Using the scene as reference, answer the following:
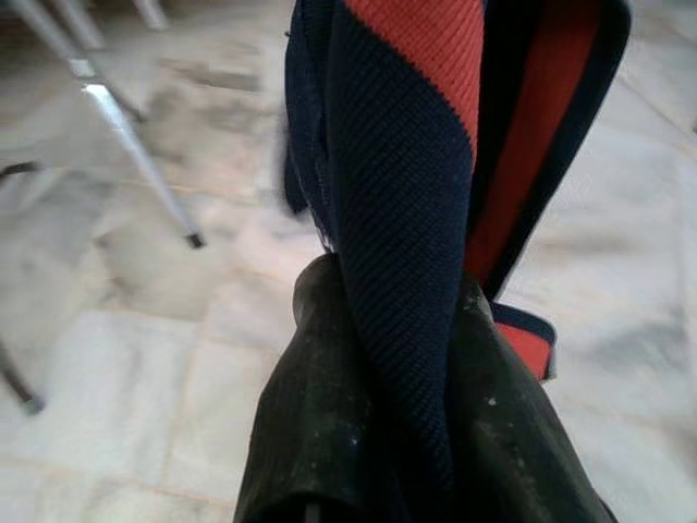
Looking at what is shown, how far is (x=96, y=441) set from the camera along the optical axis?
0.770m

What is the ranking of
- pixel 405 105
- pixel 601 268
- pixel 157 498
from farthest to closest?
pixel 601 268
pixel 157 498
pixel 405 105

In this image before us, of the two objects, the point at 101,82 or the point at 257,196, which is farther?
the point at 257,196

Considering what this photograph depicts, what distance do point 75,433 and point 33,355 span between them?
0.187 m

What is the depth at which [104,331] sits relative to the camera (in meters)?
0.856

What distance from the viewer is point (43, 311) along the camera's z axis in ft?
2.899

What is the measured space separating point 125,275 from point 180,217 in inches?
6.81

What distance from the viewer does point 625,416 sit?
0.730 metres

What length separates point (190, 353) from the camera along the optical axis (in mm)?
828

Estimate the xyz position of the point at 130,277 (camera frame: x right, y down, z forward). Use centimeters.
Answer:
(-46.0, 3.2, 90.7)

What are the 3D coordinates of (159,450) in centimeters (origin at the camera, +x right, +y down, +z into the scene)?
(-33.3, 32.6, 75.5)

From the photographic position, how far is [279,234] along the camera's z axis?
93.4 centimetres

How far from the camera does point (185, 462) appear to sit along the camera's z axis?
744mm

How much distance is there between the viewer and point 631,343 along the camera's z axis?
31.14 inches

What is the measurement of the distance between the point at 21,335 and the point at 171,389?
34.3cm

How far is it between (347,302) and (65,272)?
3.429ft

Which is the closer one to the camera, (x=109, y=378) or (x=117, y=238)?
(x=109, y=378)

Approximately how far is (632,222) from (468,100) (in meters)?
1.019

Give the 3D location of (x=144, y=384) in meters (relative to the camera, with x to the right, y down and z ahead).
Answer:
(-0.384, 0.226, 0.808)

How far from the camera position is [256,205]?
975 mm

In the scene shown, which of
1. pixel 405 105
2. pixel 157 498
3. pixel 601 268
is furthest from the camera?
pixel 601 268

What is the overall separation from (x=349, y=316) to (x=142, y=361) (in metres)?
0.878

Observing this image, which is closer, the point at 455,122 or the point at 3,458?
the point at 455,122
